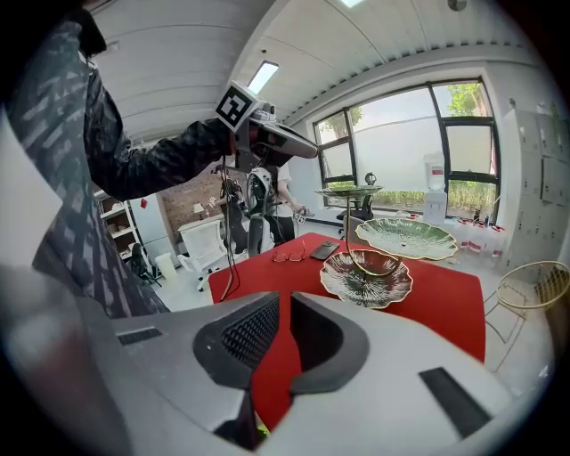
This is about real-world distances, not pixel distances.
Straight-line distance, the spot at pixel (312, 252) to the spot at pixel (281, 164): 40 centimeters.
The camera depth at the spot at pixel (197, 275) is 194 centimeters.
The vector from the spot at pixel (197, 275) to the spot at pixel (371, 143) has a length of 400 centimeters.
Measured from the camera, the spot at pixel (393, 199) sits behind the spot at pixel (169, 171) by 195 centimeters.
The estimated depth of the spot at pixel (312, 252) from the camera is 57 centimeters.
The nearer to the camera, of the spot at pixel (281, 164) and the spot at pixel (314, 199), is the spot at pixel (281, 164).
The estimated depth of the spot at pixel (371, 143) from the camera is 212 centimeters.
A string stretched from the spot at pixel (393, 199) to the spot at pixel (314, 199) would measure 185 centimeters.
